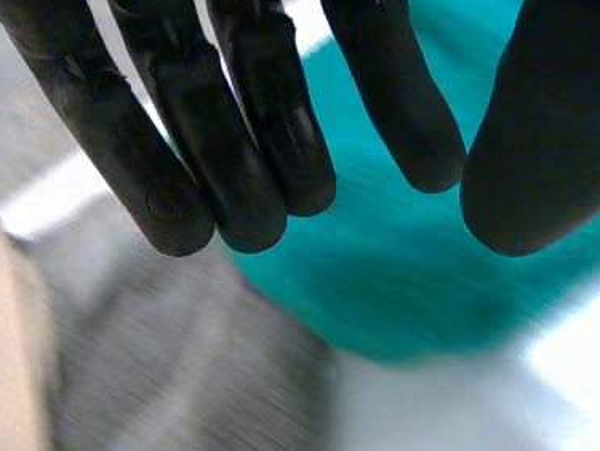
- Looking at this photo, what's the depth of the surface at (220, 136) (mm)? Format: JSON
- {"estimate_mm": 128}
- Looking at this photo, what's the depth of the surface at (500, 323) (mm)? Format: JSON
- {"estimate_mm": 184}
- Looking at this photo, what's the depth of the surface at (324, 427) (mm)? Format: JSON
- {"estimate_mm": 181}
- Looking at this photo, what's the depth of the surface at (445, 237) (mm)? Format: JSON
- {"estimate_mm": 218}
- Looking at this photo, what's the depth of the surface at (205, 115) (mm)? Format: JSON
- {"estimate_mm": 127}
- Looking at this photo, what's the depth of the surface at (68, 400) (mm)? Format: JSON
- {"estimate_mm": 217}
